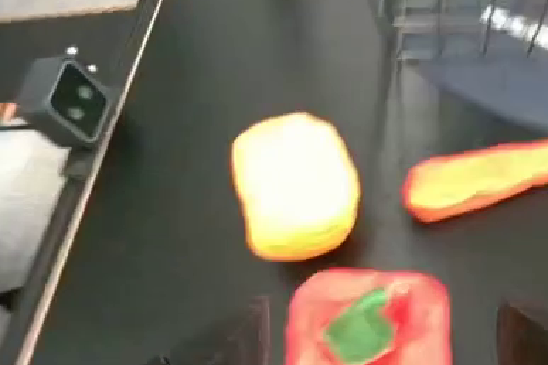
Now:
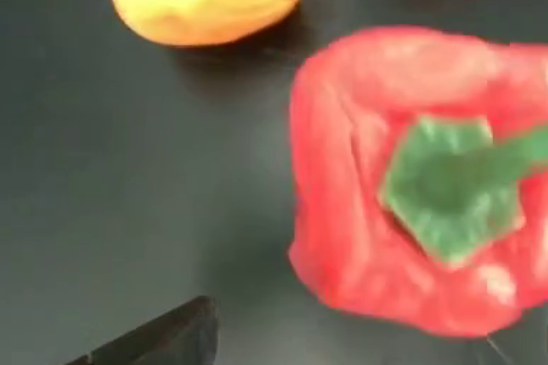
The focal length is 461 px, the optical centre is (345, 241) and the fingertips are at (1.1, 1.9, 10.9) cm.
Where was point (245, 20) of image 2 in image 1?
[316, 248]
